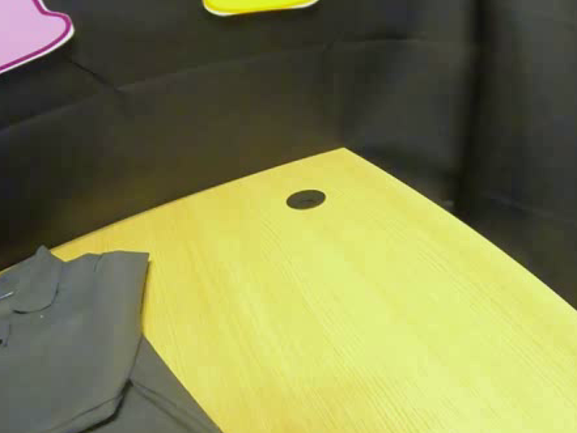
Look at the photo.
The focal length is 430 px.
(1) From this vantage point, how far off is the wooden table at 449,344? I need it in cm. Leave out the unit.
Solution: 33.1
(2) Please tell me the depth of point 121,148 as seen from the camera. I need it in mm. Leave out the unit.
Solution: 558
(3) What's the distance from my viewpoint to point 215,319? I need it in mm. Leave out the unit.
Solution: 409
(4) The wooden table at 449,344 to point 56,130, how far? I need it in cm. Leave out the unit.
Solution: 53.5
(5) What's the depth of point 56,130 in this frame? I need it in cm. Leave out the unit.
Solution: 48.8
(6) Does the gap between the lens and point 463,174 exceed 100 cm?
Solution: No
